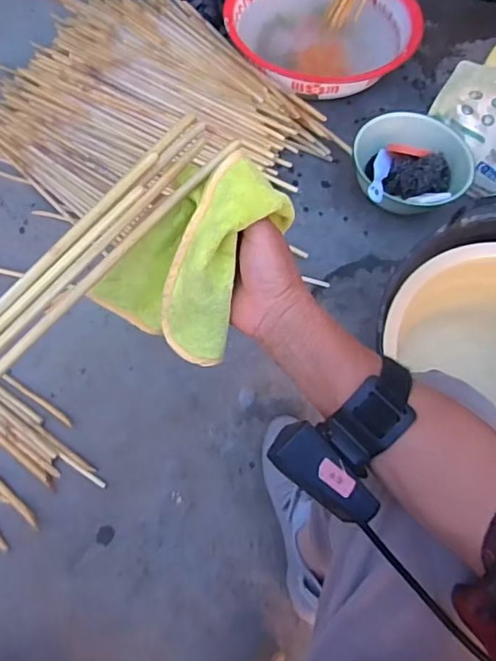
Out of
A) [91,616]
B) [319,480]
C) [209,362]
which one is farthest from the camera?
[91,616]

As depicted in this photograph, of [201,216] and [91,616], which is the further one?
[91,616]

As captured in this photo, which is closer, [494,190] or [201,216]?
[201,216]

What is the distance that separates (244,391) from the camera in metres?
0.81

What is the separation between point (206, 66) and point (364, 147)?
0.37 meters

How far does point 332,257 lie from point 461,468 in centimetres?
59.9

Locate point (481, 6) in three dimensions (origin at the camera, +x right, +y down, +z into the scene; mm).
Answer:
(525, -734, 1108)

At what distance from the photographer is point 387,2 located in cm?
99.1

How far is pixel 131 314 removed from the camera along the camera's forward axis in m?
0.42

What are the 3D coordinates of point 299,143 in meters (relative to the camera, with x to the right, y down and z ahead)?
(0.097, -0.358, 0.946)

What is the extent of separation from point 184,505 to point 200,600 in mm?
111

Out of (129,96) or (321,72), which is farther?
(321,72)

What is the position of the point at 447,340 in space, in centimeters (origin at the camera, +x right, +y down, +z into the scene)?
(28.9, 0.7, 79.9)

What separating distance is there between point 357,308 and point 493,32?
736mm

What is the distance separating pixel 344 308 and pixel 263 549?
364 mm

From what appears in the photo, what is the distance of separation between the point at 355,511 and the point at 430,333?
50.9 cm

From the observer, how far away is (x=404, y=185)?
2.839ft

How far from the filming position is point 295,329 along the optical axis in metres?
0.36

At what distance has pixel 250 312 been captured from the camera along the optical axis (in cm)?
36.9

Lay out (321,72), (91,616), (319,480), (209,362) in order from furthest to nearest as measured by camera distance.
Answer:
(321,72), (91,616), (209,362), (319,480)

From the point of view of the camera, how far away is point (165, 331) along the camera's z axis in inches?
15.30

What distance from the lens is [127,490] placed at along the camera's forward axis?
0.74 meters

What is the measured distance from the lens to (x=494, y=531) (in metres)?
0.32
